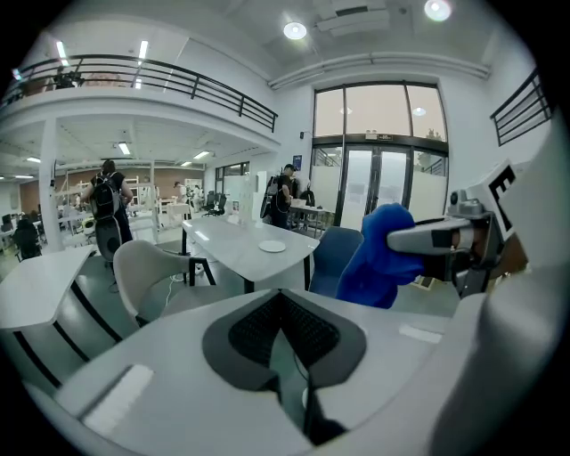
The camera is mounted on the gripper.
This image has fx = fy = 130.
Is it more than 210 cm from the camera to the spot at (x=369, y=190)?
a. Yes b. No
a. Yes
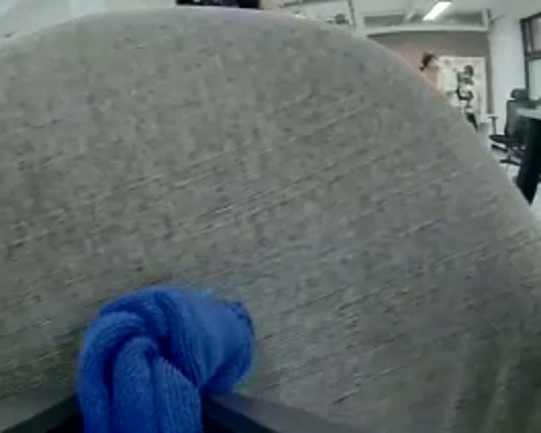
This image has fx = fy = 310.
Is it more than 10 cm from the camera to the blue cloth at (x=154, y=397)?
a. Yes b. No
b. No
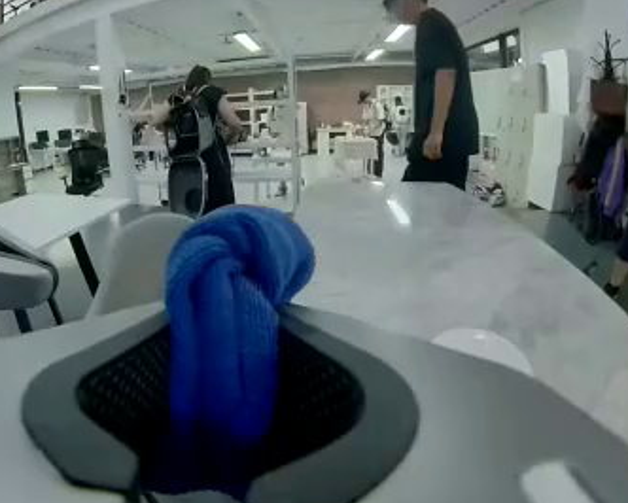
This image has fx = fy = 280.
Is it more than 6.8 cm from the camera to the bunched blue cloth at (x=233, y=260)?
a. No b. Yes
b. Yes
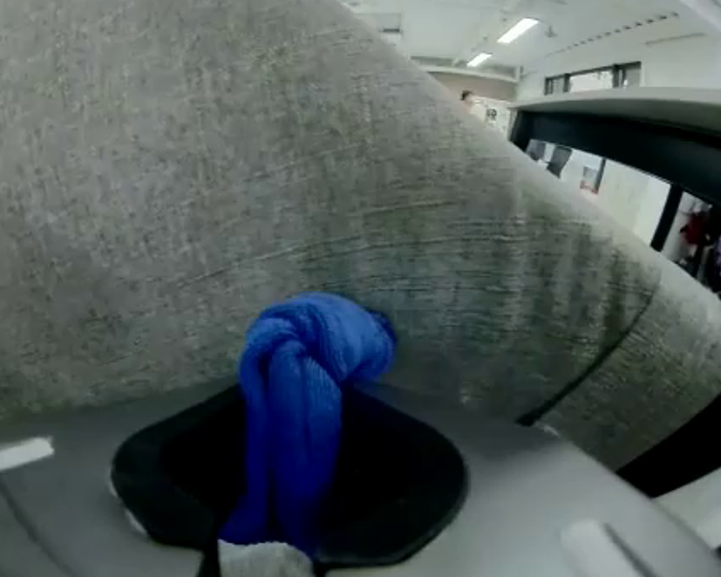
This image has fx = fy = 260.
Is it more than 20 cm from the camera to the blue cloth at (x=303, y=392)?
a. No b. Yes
a. No
